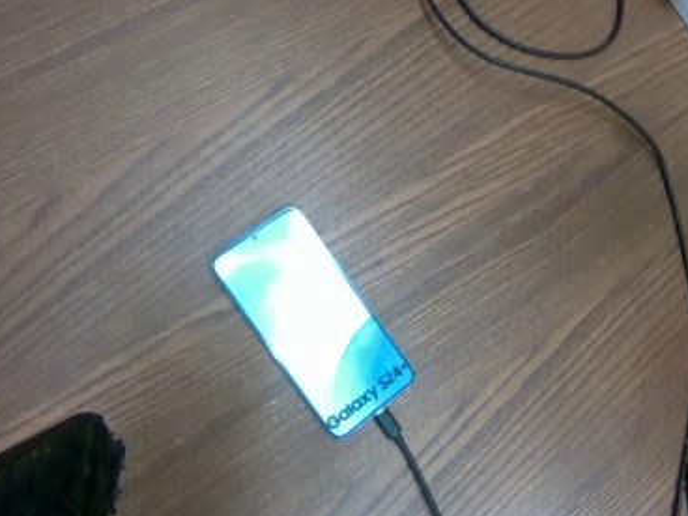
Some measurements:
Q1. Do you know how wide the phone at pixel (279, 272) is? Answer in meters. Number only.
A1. 0.073

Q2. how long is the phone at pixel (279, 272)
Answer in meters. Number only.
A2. 0.157

